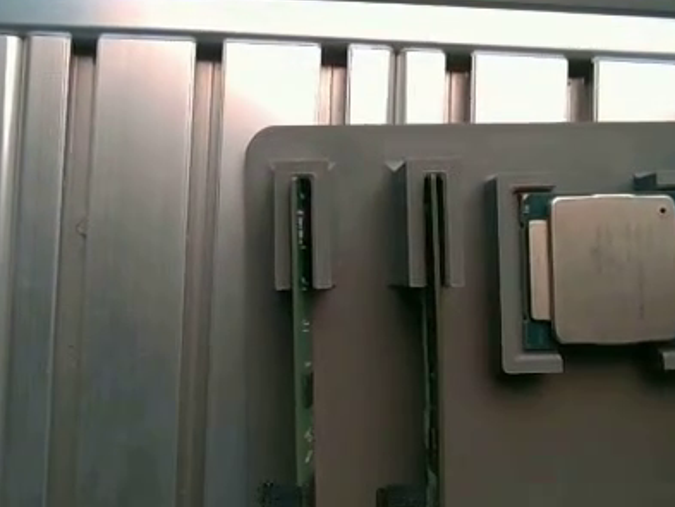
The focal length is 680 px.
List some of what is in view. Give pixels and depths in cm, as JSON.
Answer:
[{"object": "ribbed aluminium table", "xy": [18, 339], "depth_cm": 20.7}, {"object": "ram", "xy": [304, 389], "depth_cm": 18.4}, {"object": "single processor", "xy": [614, 270], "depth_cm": 19.7}, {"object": "gray holder", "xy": [620, 492], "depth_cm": 21.0}]

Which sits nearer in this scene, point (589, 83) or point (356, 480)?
point (356, 480)

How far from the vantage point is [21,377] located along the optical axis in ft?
0.677

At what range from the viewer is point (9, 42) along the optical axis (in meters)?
0.209

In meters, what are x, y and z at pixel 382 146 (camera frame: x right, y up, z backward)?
(0.014, 0.033, -0.209)

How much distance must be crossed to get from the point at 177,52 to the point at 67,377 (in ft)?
0.355

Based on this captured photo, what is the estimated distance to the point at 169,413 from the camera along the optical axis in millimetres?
208

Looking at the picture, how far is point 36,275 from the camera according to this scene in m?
0.208

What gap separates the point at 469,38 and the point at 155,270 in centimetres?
12.5

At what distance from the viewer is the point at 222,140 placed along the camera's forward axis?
0.212m

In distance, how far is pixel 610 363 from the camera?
0.210 metres

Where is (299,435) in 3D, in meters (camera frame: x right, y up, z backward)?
(-0.010, -0.048, -0.178)

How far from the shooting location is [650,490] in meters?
0.210

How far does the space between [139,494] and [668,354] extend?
0.164 metres

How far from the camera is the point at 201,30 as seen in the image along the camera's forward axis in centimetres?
21.3
